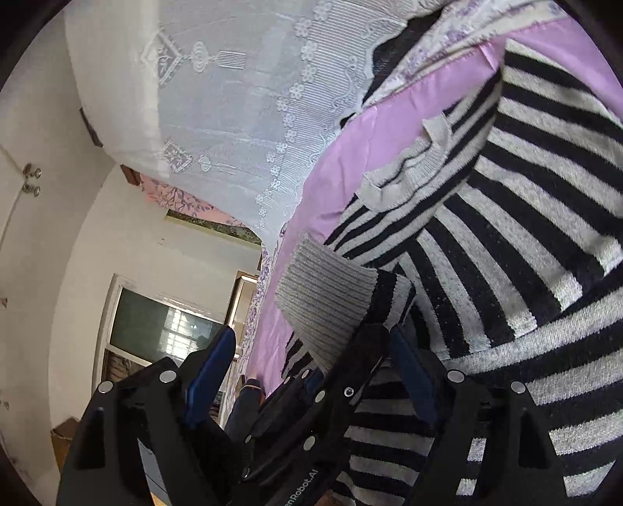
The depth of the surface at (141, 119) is 55.2 cm.
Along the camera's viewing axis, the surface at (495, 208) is 12.5 cm out.
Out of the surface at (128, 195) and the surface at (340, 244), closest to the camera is the surface at (340, 244).
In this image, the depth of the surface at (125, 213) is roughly 140.1 cm.
